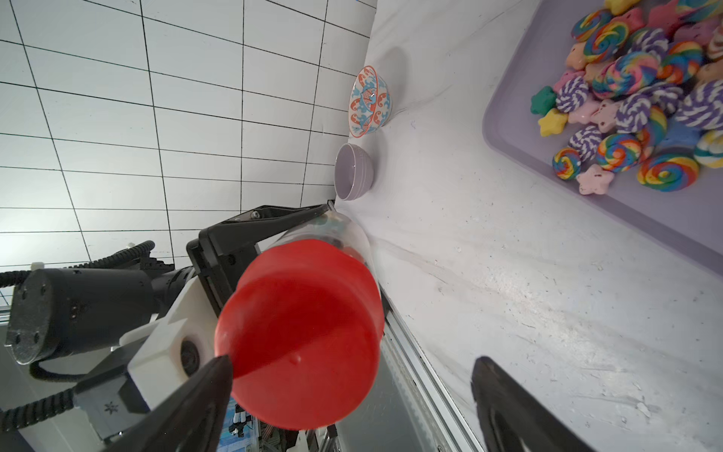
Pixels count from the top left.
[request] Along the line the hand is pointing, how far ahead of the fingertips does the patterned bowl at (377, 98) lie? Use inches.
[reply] 17.3 in
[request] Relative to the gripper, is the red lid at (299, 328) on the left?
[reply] yes
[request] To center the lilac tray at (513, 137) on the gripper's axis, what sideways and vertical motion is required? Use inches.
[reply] 7.1 in right, 1.8 in up
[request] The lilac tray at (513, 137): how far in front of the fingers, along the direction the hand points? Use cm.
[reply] 23.3 cm
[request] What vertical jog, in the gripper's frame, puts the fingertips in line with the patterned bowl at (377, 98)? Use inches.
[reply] 3.0 in up
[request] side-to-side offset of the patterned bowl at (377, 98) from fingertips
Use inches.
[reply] 1.7 in right
